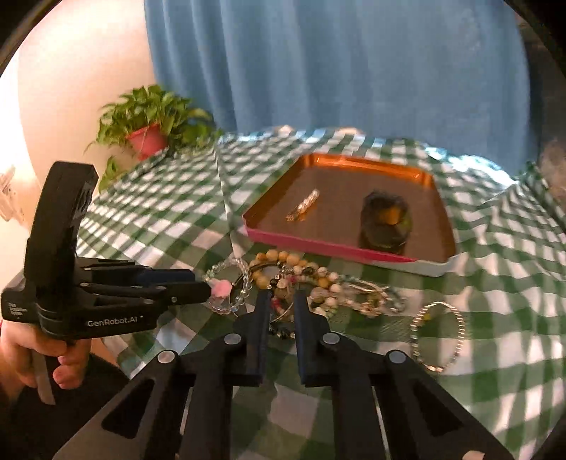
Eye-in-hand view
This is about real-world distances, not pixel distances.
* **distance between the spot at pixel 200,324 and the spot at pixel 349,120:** 23.8 in
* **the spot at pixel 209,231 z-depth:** 10.6 in
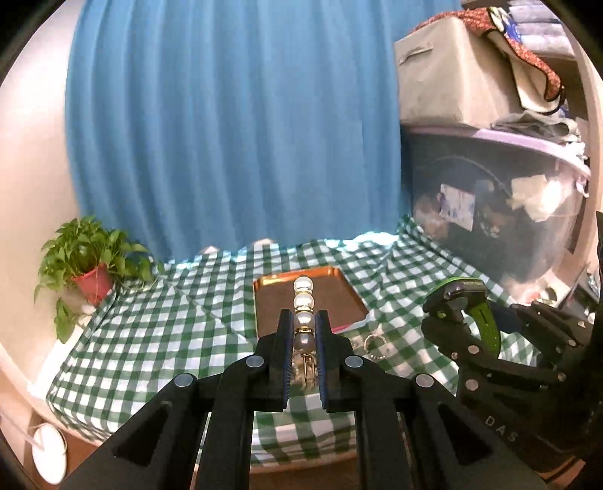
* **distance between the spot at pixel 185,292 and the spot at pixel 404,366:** 24.0 in
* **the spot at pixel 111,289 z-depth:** 22.8 in
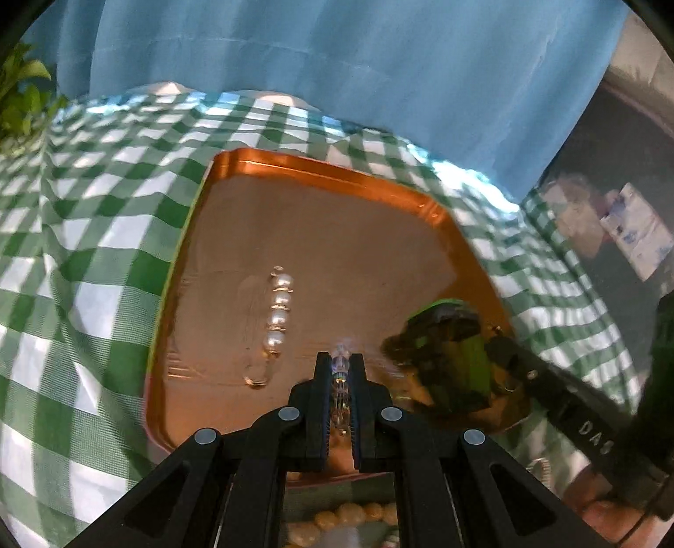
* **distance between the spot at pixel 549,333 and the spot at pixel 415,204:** 8.8 in
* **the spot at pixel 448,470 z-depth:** 2.3 in
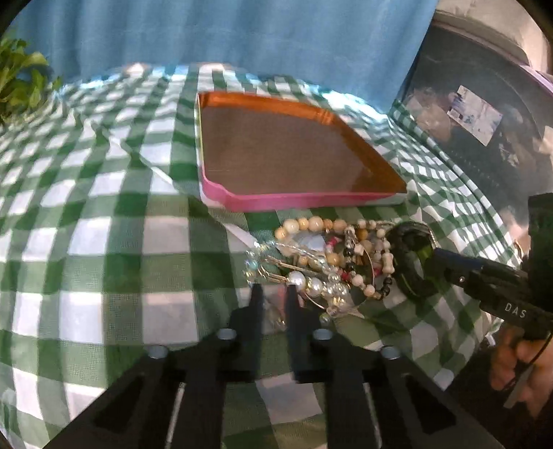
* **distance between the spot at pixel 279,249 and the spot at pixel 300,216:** 1.9 in
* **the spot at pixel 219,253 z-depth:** 5.7 in
